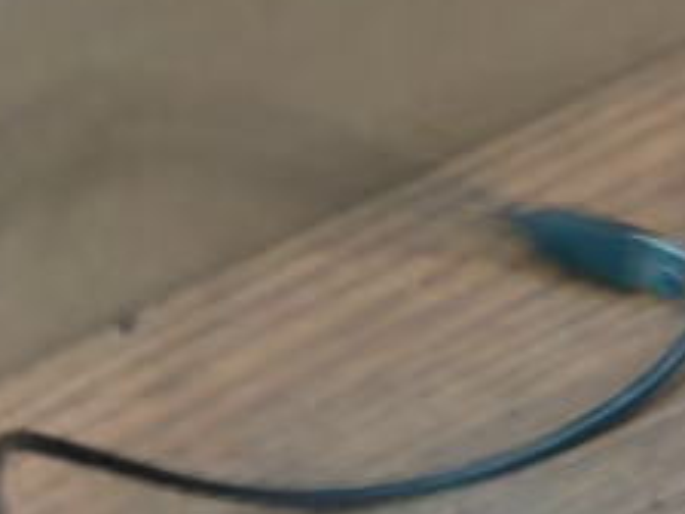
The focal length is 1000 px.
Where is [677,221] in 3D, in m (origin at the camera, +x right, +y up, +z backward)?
(0.084, 0.009, -0.253)

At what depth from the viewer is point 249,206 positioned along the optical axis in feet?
0.93

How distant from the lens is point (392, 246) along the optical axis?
27.5cm

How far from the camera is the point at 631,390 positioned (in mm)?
227

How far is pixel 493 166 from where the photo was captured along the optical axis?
11.13 inches

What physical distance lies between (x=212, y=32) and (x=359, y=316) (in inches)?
3.23

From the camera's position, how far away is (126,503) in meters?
0.25

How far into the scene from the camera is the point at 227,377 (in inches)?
10.33

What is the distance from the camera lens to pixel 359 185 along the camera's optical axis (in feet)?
0.95

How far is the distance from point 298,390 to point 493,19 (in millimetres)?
112

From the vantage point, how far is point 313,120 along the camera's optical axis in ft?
0.89

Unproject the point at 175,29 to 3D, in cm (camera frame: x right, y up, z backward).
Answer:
(-4.0, 5.5, -23.9)

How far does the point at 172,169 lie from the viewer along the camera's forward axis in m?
0.27

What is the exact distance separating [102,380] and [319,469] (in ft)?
0.24

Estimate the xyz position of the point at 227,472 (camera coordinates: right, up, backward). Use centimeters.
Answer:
(-2.8, -5.3, -24.4)

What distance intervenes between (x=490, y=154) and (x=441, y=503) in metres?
0.11
